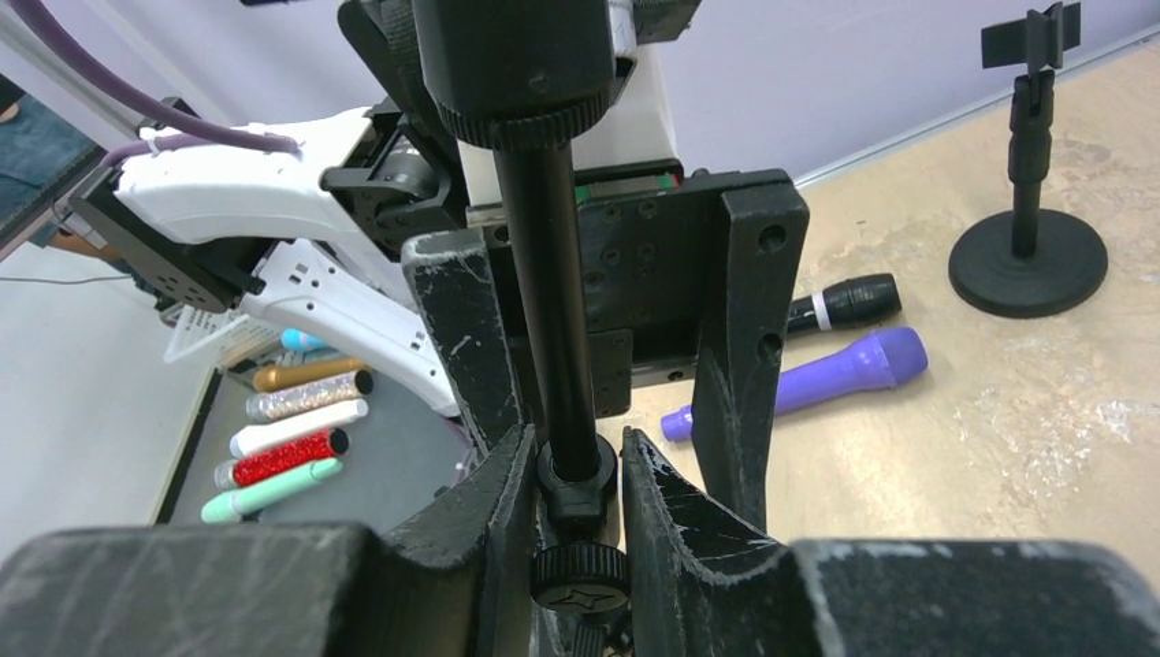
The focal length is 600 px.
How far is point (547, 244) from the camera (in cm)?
8.8
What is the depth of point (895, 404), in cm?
49.7
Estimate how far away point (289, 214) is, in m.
0.323
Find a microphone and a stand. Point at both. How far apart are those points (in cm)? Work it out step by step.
Microphone: pixel (859, 301), depth: about 52.4 cm
Stand: pixel (1029, 256), depth: about 49.0 cm
Offset in the image plane: about 13.2 cm
Depth offset = 52.4 - 49.0 = 3.4 cm
Total distance = sqrt(offset in the image plane^2 + depth offset^2) = sqrt(13.2^2 + 3.4^2) = 13.6 cm
